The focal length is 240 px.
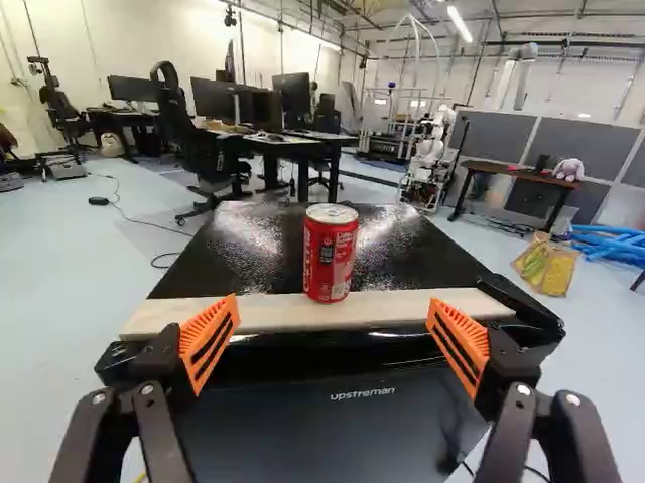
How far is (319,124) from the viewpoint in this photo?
2730 mm

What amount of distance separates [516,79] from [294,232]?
157.19 inches

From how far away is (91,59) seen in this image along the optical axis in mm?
3864

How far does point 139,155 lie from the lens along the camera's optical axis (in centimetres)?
453.7

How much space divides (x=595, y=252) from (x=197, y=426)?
11.166 ft

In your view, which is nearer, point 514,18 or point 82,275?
point 82,275

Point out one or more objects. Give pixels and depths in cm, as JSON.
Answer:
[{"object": "red can", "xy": [332, 257], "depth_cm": 25.1}, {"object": "pale strip", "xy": [404, 304], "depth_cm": 29.6}]

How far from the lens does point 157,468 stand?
7.7cm

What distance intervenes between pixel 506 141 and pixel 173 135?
343.8cm

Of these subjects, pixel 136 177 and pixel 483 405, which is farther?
pixel 136 177

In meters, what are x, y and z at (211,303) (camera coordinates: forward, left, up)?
(0.283, 0.142, -0.061)

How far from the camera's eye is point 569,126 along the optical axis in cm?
247.8

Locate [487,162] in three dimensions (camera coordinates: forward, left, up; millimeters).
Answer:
(2901, -1886, 1081)

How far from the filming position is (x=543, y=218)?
275.1 cm

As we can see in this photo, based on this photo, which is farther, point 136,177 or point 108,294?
point 136,177

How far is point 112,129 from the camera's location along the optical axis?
14.639 feet

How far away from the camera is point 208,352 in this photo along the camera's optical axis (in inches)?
5.51

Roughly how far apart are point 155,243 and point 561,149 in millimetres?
4089
